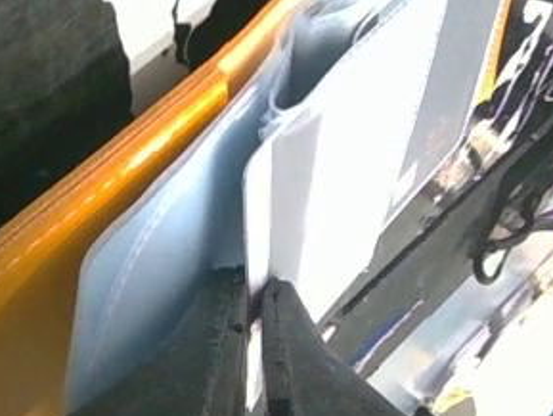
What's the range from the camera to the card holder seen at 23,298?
11.3 centimetres
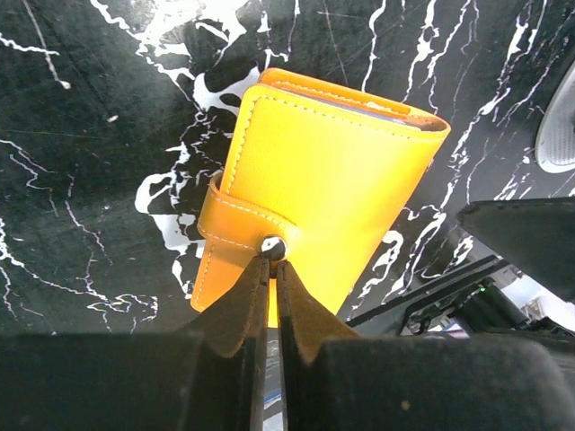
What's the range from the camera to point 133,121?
13.4 centimetres
